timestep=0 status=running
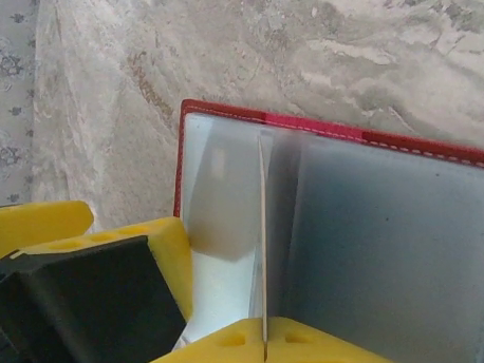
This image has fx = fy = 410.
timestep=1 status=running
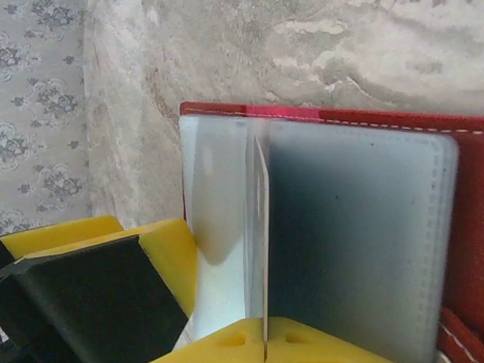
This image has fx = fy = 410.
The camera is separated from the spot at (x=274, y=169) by 4in.
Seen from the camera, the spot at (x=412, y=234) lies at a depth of 3in.
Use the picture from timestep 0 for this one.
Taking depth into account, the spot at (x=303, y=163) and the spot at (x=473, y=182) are 2in apart.
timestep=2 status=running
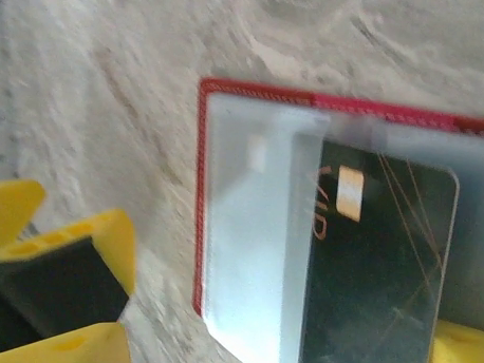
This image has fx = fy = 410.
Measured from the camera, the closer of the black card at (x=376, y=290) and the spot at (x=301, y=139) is the black card at (x=376, y=290).
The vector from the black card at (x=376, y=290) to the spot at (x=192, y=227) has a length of 5in.
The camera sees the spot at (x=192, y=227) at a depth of 8in.
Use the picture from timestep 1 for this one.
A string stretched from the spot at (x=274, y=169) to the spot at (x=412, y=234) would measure 2in.
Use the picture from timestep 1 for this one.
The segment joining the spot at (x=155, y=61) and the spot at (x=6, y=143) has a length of 16in.
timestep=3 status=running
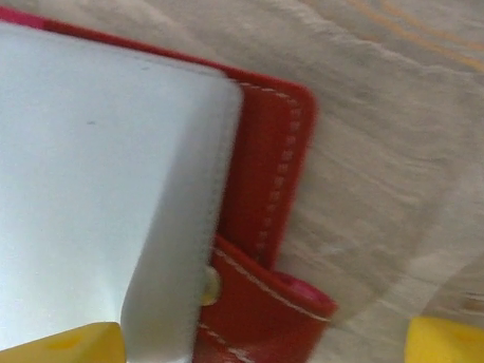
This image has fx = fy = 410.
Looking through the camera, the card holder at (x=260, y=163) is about 3in away.
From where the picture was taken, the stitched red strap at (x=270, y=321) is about 3in away.
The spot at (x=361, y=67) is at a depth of 3in.
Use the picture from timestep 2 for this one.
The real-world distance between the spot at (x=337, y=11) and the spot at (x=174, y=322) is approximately 7in.
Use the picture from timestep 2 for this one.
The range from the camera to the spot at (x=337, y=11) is 4in.
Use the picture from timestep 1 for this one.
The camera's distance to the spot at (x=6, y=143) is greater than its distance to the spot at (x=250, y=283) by 17in.
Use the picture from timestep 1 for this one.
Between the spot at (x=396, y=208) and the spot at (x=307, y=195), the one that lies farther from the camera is the spot at (x=307, y=195).
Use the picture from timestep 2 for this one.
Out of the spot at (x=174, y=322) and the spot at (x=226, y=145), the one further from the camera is the spot at (x=174, y=322).
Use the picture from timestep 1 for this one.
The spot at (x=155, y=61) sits 10in from the camera.
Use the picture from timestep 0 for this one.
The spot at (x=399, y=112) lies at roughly 4in from the camera.
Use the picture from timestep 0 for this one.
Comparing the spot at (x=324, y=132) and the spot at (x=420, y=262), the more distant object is the spot at (x=324, y=132).
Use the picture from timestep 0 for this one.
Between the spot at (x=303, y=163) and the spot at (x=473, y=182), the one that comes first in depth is the spot at (x=473, y=182).
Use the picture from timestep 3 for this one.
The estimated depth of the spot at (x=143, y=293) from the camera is 4in.
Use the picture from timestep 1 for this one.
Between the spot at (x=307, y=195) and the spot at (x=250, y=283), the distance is 2in.
